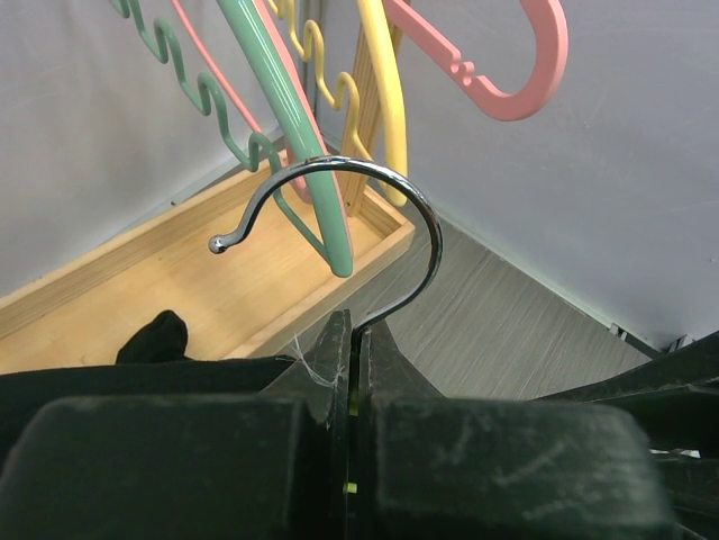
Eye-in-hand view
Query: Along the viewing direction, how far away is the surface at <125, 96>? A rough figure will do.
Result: approx. 52 centimeters
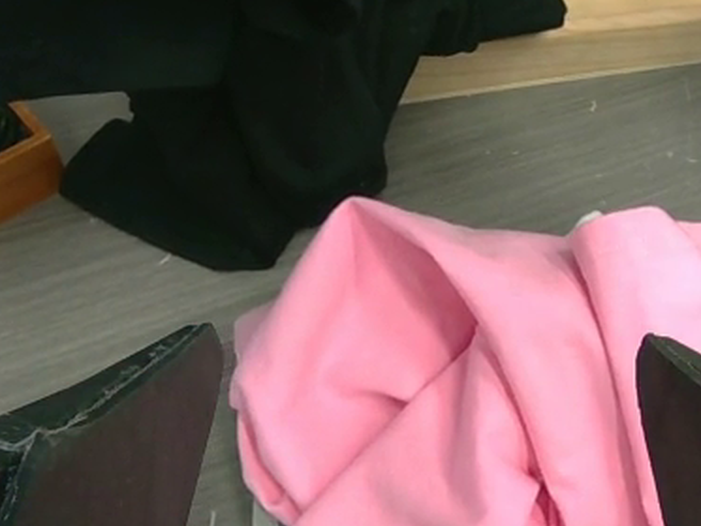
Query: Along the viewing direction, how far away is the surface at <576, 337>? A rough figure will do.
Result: approx. 28 centimeters
